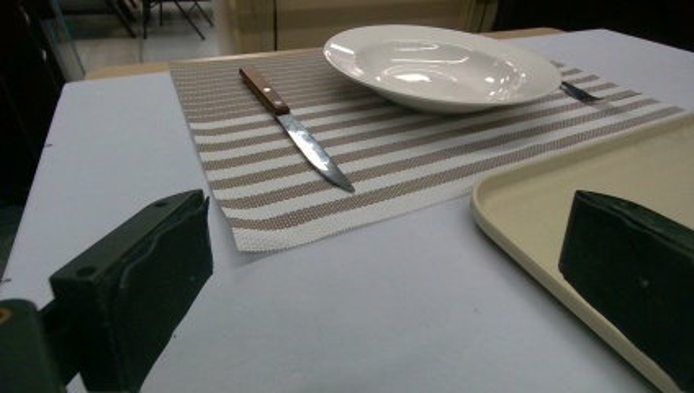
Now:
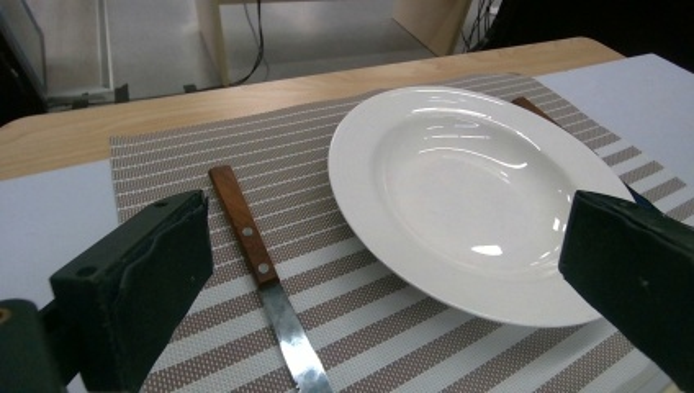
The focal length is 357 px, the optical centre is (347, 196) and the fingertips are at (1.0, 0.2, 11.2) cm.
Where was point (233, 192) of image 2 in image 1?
[256, 75]
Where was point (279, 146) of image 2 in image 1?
[290, 67]
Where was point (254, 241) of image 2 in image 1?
[272, 93]
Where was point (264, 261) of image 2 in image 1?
[278, 100]
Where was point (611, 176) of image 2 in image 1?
[549, 69]
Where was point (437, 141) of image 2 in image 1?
[408, 57]
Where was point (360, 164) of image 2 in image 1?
[349, 55]
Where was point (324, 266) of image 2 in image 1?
[326, 111]
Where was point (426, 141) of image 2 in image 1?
[399, 57]
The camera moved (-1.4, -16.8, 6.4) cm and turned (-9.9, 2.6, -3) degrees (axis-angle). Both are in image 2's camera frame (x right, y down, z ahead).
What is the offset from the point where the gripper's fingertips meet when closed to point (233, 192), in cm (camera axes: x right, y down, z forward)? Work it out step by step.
Same point in image 1: (256, 75)
Lens distortion: small
Without the rotation = (256, 75) rotated by (9.9, -2.6, 3) degrees = (239, -7)
Shift in y = -7 - 192 = -199 px
Pixels from centre = -7 - 196 = -203 px
Depth = (focal length × move down - pixels from centre × move ahead) / shift = (357 × (-16.8) - (-203) × 6.4) / (-199) = (-5997.6 - (-1299.2)) / (-199) = -4698.4 / (-199) = 23.6 cm
Right of the camera = (x - centre x) × depth / focal length = (233 - 347) × 23.6 / 357 = -7.5 cm
Down from the camera = (y - centre y) × depth / focal length = (192 - 196) × 23.6 / 357 = -0.3 cm
Offset = (right, down, depth) - fingertips = (-7.5, -0.3, 23.6) - (1.0, 0.2, 11.2) = (-8.5, -0.5, 12.4) cm
Is that point where the fingertips would close? no
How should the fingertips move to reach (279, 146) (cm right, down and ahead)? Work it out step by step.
Same point in image 1: (290, 67)
Lens distortion: small
Without the rotation = (290, 67) rotated by (9.9, -2.6, 3) degrees = (277, -13)
Shift in y = -13 - 146 = -159 px
Pixels from centre = -13 - 196 = -209 px
Depth = (focal length × move down - pixels from centre × move ahead) / shift = (357 × (-16.8) - (-209) × 6.4) / (-159) = (-5997.6 - (-1337.6)) / (-159) = -4660 / (-159) = 29.3 cm
Right of the camera = (x - centre x) × depth / focal length = (279 - 347) × 29.3 / 357 = -5.6 cm
Down from the camera = (y - centre y) × depth / focal length = (146 - 196) × 29.3 / 357 = -4.1 cm
Offset = (right, down, depth) - fingertips = (-5.6, -4.1, 29.3) - (1.0, 0.2, 11.2) = (-6.6, -4.3, 18.1) cm
Is that point where the fingertips would close? no
